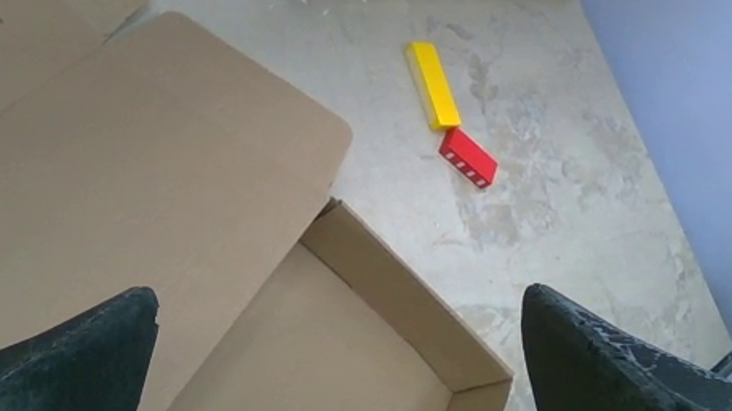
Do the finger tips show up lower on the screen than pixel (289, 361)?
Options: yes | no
no

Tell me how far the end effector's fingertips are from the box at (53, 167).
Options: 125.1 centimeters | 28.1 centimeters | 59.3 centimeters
28.1 centimeters

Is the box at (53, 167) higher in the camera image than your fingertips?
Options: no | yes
yes

